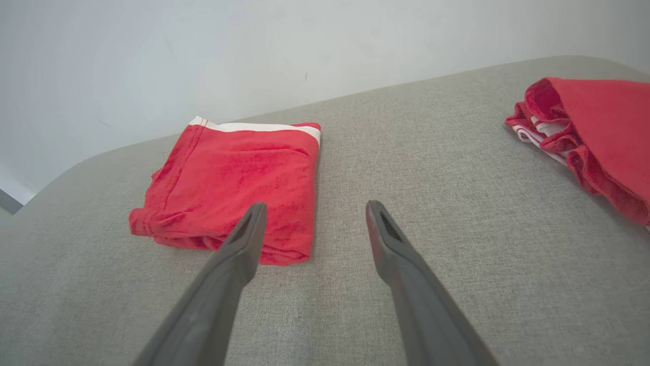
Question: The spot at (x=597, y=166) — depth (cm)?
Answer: Its depth is about 16.7 cm.

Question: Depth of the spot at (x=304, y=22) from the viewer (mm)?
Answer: Approximately 488 mm.

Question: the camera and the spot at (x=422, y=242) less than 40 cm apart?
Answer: yes

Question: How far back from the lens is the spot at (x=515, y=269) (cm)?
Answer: The depth is 15.7 cm.

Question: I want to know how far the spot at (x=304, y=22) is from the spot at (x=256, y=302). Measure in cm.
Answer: 52.6 cm

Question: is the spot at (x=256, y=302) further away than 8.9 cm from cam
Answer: yes

